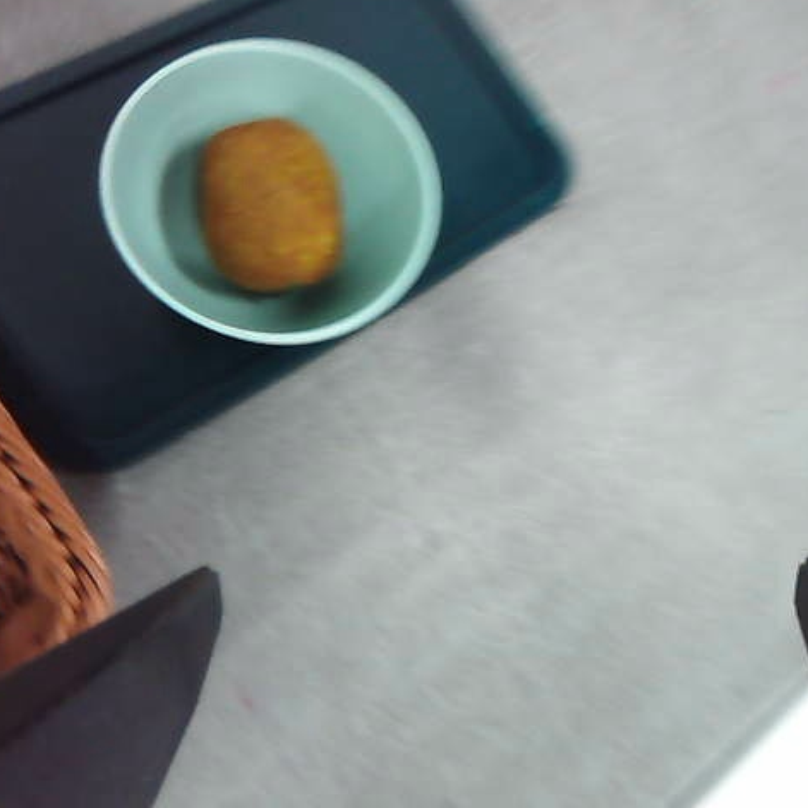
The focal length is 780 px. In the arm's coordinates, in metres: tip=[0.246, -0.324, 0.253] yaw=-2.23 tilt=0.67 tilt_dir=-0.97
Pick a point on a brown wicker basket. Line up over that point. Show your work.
Brown wicker basket: at (28, 568)
Spot straight below the gripper: (396, 605)
Gap right in the image ~ -0.135 m
Gap up in the image ~ 0.014 m
Image right, in the arm's axes = (cos(yaw), sin(yaw)) = (cos(-2.23), sin(-2.23)) = (-0.612, -0.790)
Image up, in the arm's axes = (-sin(yaw), cos(yaw)) = (0.790, -0.612)
Move = gap right * image right + gap up * image up = -0.135 * (-0.612, -0.790) + 0.014 * (0.790, -0.612) = (0.094, 0.098) m
New position = tip + move = (0.246, -0.324) + (0.094, 0.098) = (0.340, -0.226) m
Length of the move = sqrt(0.094**2 + 0.098**2) = 0.136 m
Lined up to begin with (within 0.02 m)? 0.136 >= 0.02, so no
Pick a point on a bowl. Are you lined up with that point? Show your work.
Bowl: at (230, 83)
Spot straight below the gripper: (396, 605)
Gap right in the image ~ -0.077 m
Gap up in the image ~ 0.206 m
Image right, in the arm's axes = (cos(yaw), sin(yaw)) = (cos(-2.23), sin(-2.23)) = (-0.612, -0.790)
Image up, in the arm's axes = (-sin(yaw), cos(yaw)) = (0.790, -0.612)
Move = gap right * image right + gap up * image up = -0.077 * (-0.612, -0.790) + 0.206 * (0.790, -0.612) = (0.210, -0.065) m
New position = tip + move = (0.246, -0.324) + (0.210, -0.065) = (0.456, -0.389) m
Length of the move = sqrt(0.210**2 + (-0.065)**2) = 0.220 m
Lined up (within 0.02 m)? 0.220 >= 0.02, so no
